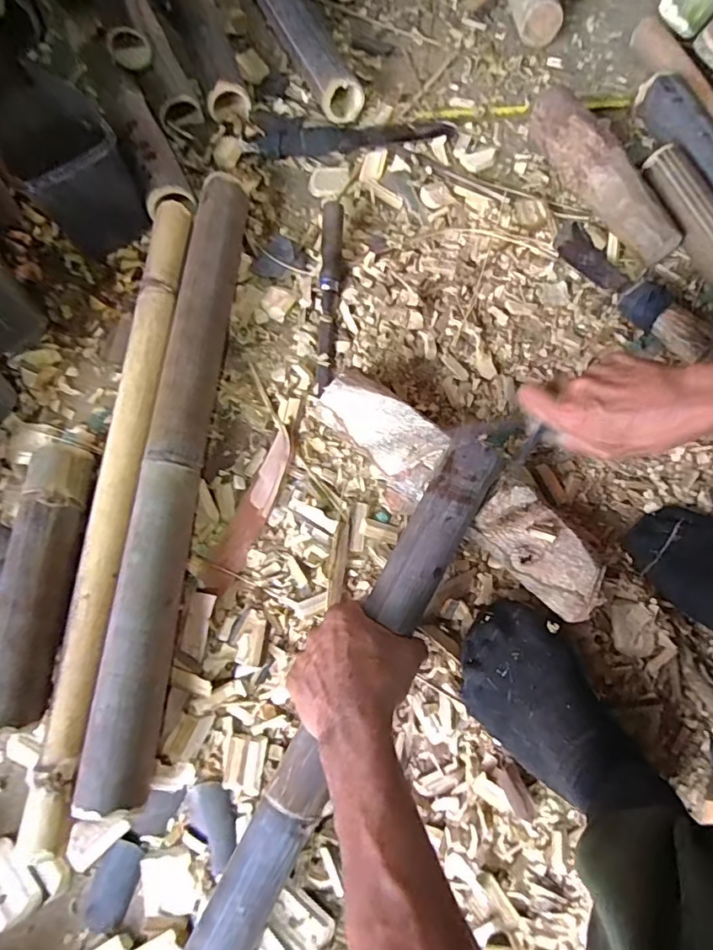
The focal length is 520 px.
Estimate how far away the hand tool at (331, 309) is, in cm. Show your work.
Edges: (334, 200), (327, 387)
Actual span parallel to the image plane ~ 21.9 cm
Apparent span = sqrt((334 - 327)**2 + (387 - 200)**2) = 187 px
Distance = focal length * actual span / apparent span = 520 * 21.9 / 187 = 60.9 cm
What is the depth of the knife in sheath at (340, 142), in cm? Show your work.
Edges: (251, 141), (452, 134)
Actual span parallel to the image plane ~ 26.3 cm
Apparent span = sqrt((452 - 251)**2 + (141 - 134)**2) = 201 px
Distance = focal length * actual span / apparent span = 520 * 26.3 / 201 = 68.0 cm
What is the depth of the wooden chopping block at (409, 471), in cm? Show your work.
Edges: (319, 398), (601, 583)
Actual span parallel to the image plane ~ 34.0 cm
Apparent span = sqrt((601 - 319)**2 + (583 - 398)**2) = 337 px
Distance = focal length * actual span / apparent span = 520 * 34.0 / 337 = 52.5 cm
